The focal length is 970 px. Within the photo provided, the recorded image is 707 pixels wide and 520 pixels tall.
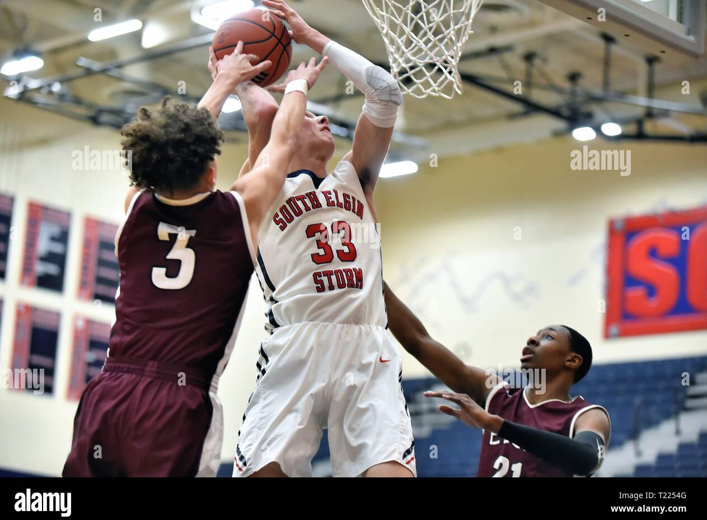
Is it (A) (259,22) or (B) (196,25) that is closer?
(A) (259,22)

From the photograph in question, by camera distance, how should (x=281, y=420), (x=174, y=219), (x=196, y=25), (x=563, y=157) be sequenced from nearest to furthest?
(x=174, y=219) → (x=281, y=420) → (x=196, y=25) → (x=563, y=157)

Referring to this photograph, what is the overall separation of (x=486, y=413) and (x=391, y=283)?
10358 millimetres

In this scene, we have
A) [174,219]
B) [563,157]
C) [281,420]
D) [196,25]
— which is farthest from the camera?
[563,157]

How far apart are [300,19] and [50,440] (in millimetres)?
8174

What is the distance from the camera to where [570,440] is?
4.16 m

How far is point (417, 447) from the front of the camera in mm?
13229

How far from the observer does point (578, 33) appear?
1111 centimetres

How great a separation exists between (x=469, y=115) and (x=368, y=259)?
9.74 metres

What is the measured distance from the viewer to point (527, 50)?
11.7m

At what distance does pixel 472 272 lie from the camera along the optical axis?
13.5 metres

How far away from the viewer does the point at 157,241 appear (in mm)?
3334

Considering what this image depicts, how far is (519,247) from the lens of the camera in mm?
13164

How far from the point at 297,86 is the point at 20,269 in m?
8.06

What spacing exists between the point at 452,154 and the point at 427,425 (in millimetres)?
3914

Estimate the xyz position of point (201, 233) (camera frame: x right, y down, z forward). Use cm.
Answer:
(-53, -9, 334)

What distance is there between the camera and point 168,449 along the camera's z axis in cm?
322

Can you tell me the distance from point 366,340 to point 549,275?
29.6ft

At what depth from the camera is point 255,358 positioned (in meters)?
13.0

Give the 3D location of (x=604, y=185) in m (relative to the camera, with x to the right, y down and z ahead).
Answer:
(3.27, -0.97, 12.61)

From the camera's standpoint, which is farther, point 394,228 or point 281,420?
point 394,228

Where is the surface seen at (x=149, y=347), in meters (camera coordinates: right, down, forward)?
(-0.69, 0.30, 3.28)

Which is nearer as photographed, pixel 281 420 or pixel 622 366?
pixel 281 420
